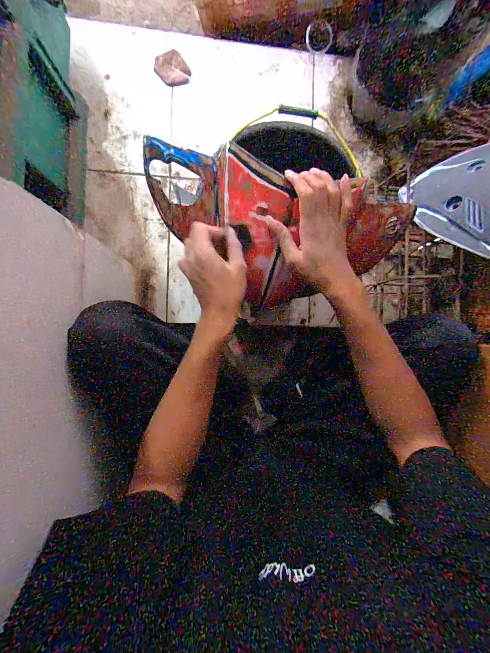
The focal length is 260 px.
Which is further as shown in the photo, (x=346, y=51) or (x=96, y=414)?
(x=346, y=51)

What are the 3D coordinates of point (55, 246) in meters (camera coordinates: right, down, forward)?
(-0.232, -0.099, 0.319)

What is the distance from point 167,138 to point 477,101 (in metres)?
0.746

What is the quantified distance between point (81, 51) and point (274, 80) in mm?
519

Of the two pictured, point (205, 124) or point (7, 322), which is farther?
point (205, 124)

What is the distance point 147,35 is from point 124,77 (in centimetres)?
14.1

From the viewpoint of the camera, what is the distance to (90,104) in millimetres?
686

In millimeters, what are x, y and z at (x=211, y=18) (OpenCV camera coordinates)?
(-91, -836, 706)

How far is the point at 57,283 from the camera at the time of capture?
32.1cm

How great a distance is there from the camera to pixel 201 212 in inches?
14.71

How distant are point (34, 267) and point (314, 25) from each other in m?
0.965

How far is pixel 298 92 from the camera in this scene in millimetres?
737

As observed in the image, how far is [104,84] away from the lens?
2.277ft

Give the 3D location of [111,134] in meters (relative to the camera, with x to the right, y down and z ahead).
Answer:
(-0.355, -0.510, 0.692)

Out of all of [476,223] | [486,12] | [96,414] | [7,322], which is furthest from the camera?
[486,12]

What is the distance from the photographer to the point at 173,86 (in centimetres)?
71.2

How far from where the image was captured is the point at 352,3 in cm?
67.5

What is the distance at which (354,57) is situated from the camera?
0.734 meters

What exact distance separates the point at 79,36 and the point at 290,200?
86.2 cm

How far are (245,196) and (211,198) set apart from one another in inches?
2.06

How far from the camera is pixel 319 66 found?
74.8cm

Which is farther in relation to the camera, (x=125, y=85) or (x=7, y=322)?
(x=125, y=85)

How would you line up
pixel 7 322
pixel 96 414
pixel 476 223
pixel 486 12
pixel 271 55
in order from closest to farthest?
pixel 7 322
pixel 96 414
pixel 476 223
pixel 486 12
pixel 271 55
